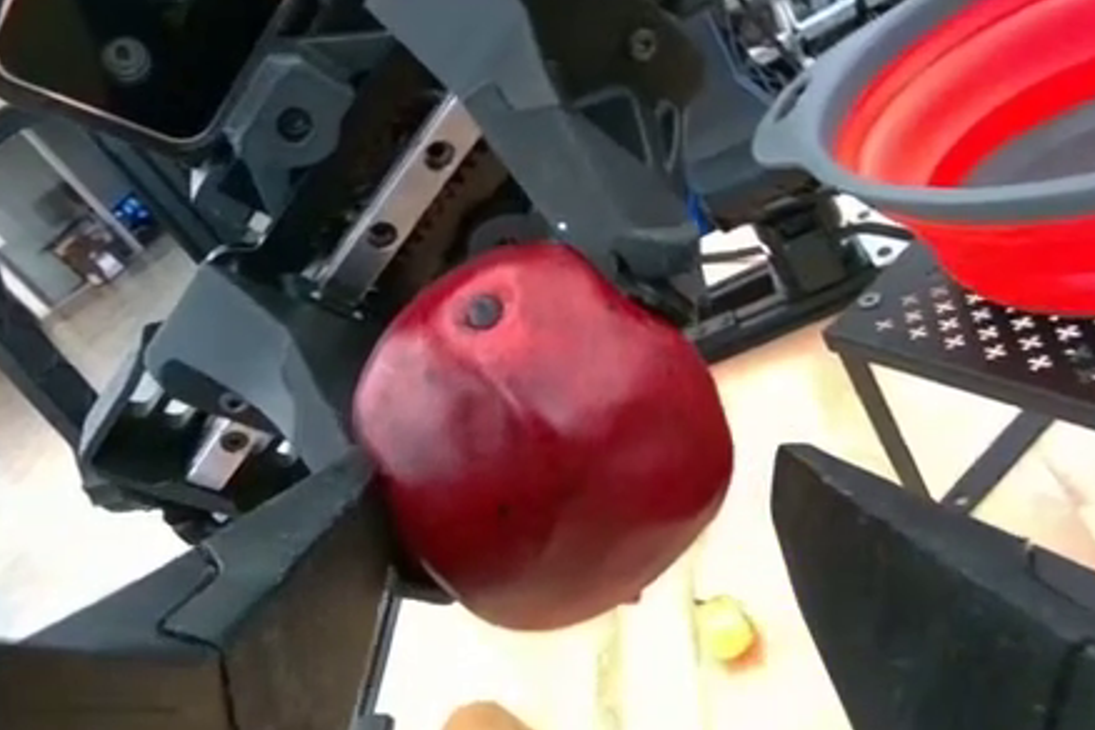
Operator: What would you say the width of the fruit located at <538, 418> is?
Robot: Approx. 4.5 cm
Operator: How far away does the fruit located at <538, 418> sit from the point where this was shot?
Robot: Approx. 9.0 cm
